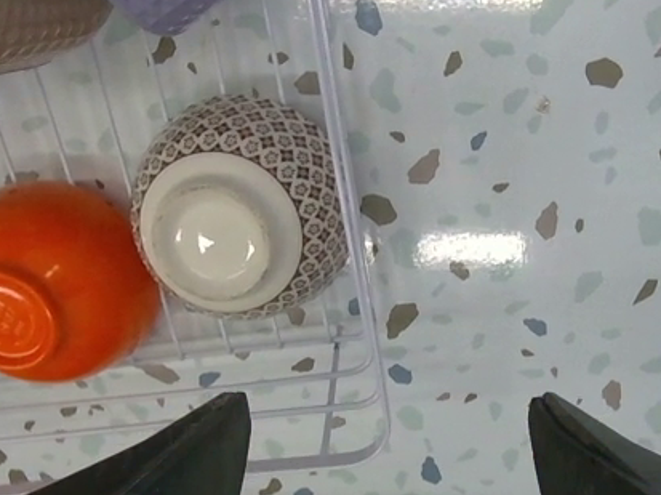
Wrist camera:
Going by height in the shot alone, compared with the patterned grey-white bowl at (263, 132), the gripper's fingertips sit lower.
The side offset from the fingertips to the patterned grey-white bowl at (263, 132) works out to 6 centimeters left.
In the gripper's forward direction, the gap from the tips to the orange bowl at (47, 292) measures 12 centimeters.
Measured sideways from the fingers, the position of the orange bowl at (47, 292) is 16 centimeters left.
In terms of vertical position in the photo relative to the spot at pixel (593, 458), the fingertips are further up.
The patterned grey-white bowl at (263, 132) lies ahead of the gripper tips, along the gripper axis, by 16 centimeters.
